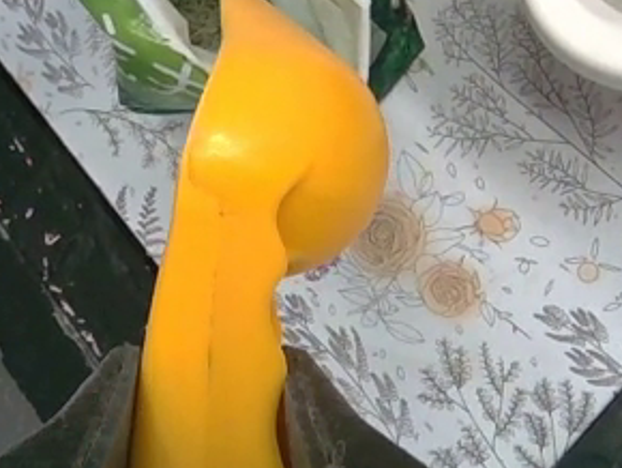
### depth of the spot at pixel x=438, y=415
0.424 metres

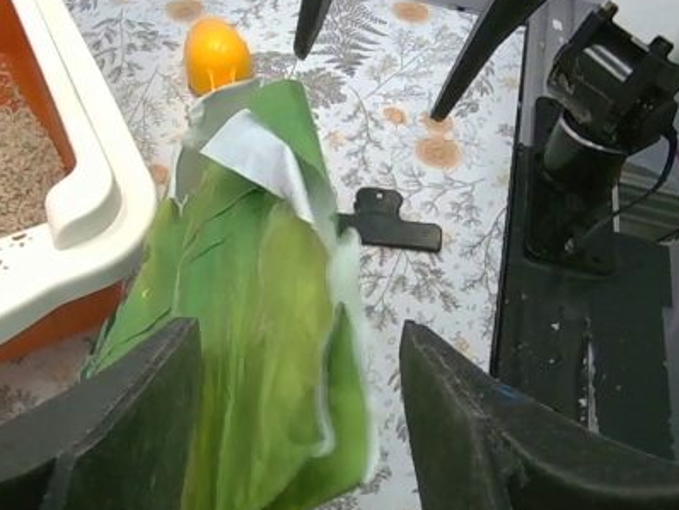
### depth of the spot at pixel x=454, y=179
0.571 metres

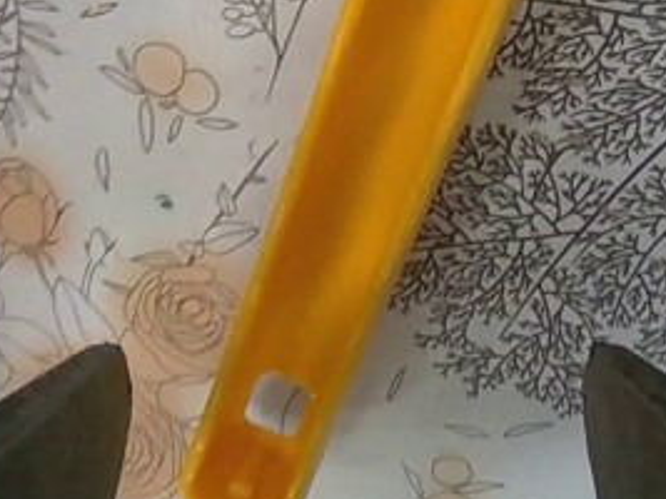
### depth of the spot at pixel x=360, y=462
0.204 metres

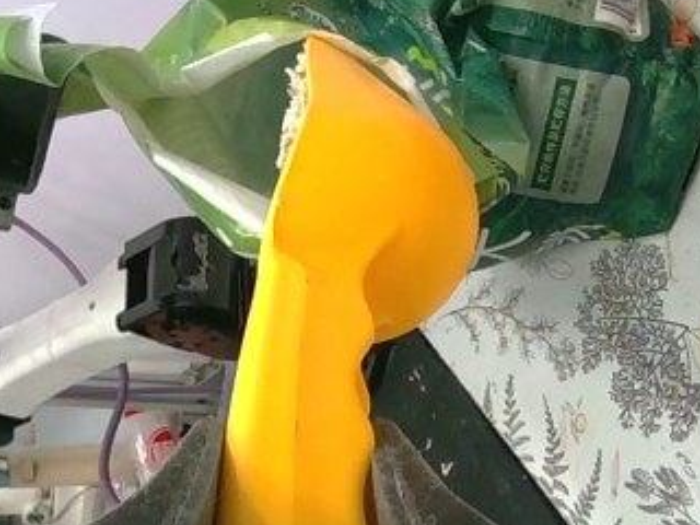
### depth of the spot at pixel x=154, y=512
0.095 metres

